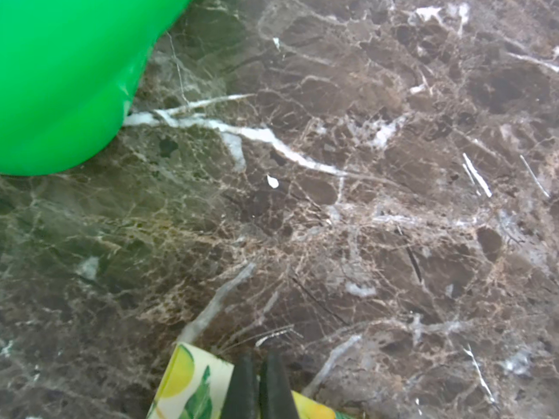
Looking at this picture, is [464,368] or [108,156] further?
[464,368]

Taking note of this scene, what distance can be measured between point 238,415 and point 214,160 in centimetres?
9.4

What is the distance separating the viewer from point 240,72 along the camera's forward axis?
0.146 metres

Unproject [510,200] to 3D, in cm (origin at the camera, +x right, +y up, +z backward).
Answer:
(13.0, 0.5, -17.8)

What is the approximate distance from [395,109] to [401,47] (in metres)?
0.040

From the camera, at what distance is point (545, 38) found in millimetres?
219

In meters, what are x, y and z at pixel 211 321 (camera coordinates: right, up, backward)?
(-0.028, -0.042, -0.119)

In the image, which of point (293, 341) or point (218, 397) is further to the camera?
point (293, 341)

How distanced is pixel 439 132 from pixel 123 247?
172 millimetres

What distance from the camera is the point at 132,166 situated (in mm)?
122

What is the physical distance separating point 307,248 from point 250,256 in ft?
0.088

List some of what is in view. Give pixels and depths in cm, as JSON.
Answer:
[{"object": "lemon cloth", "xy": [185, 401], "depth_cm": 10.1}]

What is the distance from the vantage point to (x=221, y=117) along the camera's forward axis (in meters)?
0.138

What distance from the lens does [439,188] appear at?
166mm

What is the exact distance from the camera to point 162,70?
134 mm

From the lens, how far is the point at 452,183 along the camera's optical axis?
169mm

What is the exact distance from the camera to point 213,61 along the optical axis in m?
0.143
